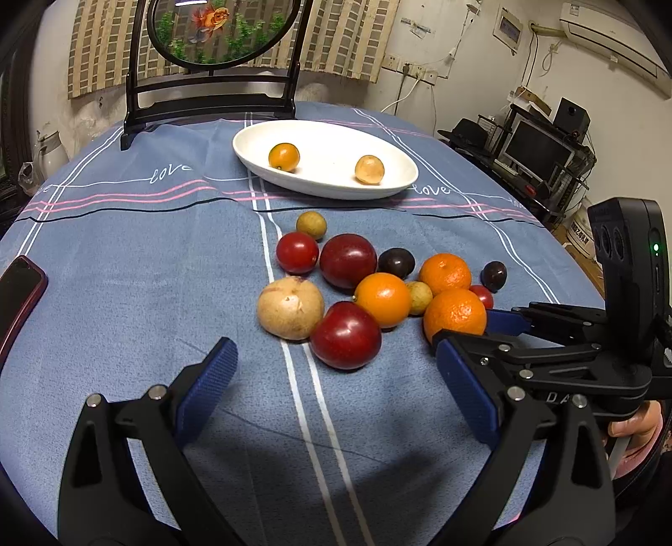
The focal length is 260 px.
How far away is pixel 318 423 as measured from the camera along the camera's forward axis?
120mm

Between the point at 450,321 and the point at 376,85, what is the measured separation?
1.300 m

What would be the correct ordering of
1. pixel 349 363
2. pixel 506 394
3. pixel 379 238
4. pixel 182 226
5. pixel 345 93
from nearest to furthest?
1. pixel 506 394
2. pixel 349 363
3. pixel 182 226
4. pixel 379 238
5. pixel 345 93

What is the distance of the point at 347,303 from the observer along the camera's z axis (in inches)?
5.77

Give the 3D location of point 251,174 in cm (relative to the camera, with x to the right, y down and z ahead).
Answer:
(-10.3, -11.3, 29.1)

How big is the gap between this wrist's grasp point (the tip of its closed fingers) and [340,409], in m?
0.045

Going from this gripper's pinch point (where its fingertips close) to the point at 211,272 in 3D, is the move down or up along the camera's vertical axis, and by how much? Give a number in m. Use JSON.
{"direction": "up", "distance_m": 0.030}

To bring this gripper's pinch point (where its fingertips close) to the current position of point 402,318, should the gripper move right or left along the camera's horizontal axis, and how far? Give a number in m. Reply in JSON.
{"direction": "right", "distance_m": 0.045}

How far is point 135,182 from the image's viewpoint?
23.8 centimetres

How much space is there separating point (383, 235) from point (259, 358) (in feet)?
0.563

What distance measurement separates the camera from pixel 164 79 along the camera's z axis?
67.3cm

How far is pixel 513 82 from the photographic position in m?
1.085

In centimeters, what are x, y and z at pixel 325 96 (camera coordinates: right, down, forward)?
(-5.1, -80.6, 103.6)

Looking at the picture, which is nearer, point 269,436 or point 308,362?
point 269,436

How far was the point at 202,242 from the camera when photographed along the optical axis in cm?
19.8

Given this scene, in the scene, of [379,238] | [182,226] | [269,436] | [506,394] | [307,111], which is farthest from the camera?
[307,111]

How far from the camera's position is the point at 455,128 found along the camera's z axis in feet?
3.781

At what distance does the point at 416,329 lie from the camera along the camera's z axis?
0.180 meters

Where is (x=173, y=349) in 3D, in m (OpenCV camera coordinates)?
(-0.098, 0.050, 0.128)

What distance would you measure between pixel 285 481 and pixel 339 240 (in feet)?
0.515

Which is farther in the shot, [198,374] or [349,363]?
[349,363]

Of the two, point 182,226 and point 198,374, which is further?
point 182,226

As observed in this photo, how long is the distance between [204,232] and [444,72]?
1516 mm

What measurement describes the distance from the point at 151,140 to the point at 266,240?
0.363 meters

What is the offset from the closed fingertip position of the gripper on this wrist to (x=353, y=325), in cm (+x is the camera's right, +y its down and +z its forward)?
(1.0, -0.4, 0.4)

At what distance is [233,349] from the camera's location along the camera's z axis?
109 millimetres

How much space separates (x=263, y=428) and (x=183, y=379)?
0.196 feet
